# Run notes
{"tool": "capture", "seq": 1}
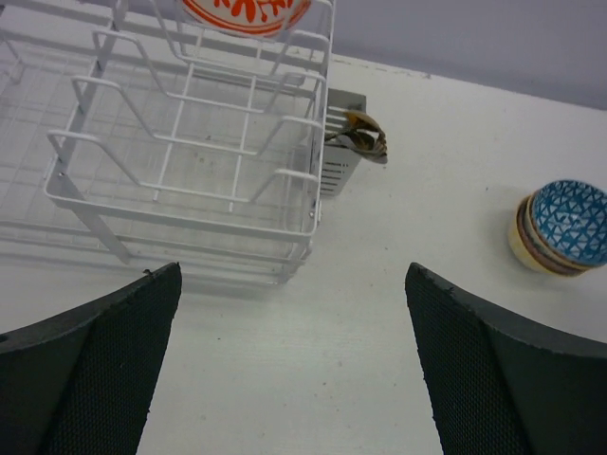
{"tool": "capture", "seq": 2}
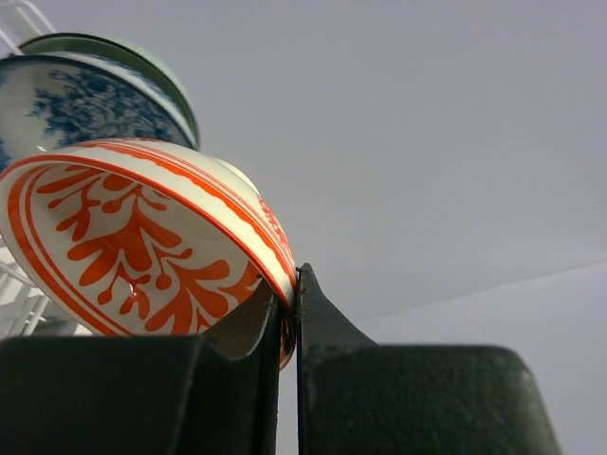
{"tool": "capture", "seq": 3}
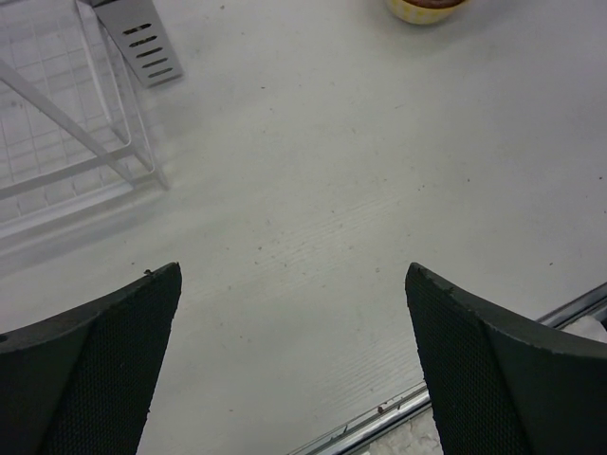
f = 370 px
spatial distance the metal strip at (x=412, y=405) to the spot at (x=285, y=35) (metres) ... 0.43
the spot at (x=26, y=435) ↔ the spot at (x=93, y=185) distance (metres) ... 0.38
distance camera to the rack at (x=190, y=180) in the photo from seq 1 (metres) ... 0.47
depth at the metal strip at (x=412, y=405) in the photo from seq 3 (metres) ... 0.35
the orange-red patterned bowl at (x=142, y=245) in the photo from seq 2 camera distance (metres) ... 0.17
